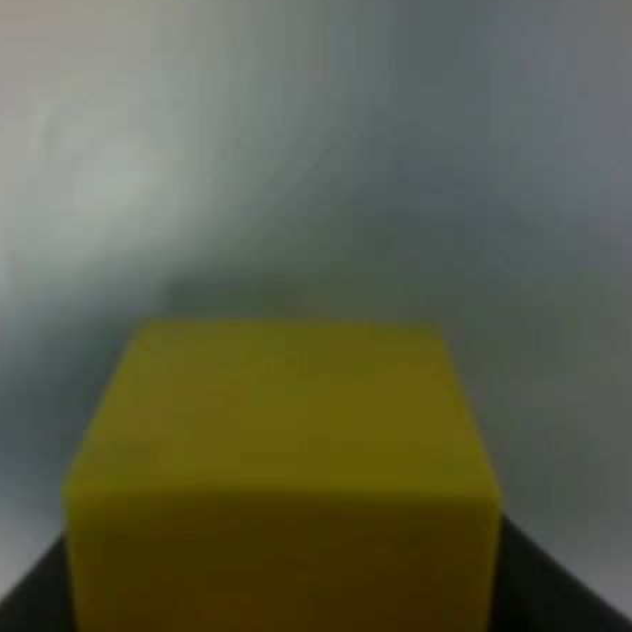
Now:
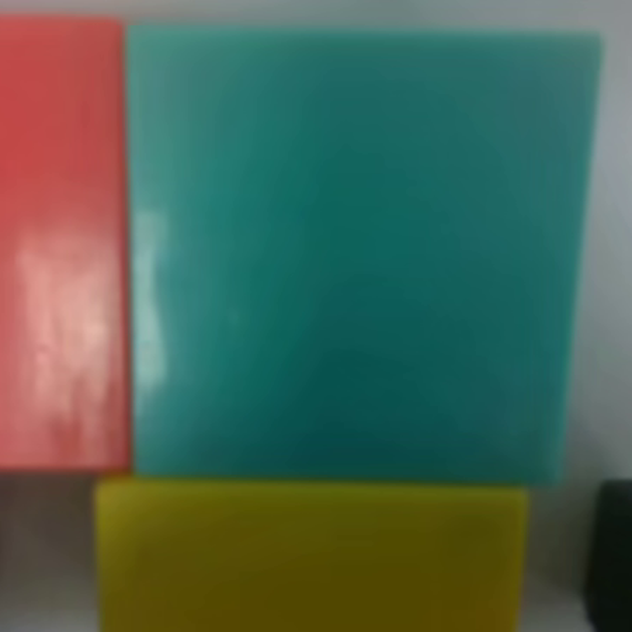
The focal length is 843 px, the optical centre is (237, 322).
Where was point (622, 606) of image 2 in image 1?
on the gripper
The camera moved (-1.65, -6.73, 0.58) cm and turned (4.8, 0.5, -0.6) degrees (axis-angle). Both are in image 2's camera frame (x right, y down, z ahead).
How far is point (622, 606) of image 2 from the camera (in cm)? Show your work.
Same point in image 1: it moves with the camera, so can't triangulate
Depth by eye ≈ 11.0 cm
